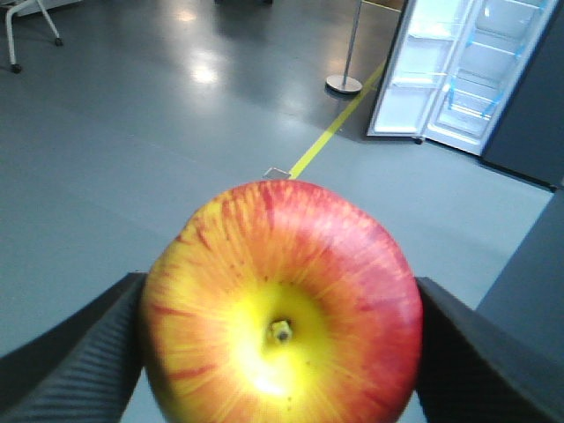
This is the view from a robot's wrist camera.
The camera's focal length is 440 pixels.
> Which one's nearer, the surface at (303,61) or the surface at (264,146)?
The surface at (264,146).
> Which of these is closer to the viewer: the surface at (481,26) or the surface at (514,300)?
The surface at (514,300).
> How far is the surface at (264,146) away from the surface at (285,91)?
0.76 m.
> Between the surface at (514,300) and the surface at (48,149), how far is it?
2.08 m.
> In this image, is the surface at (285,91) over 7 m away from the camera? True or false?
False.
> I'd like the distance from the camera to the surface at (48,149).
2.14 m.
> The surface at (481,26) from the surface at (496,297), distance?
1.93 m.
> Is the surface at (496,297) in excess of 0.6 m from the lens? True or false?
True.
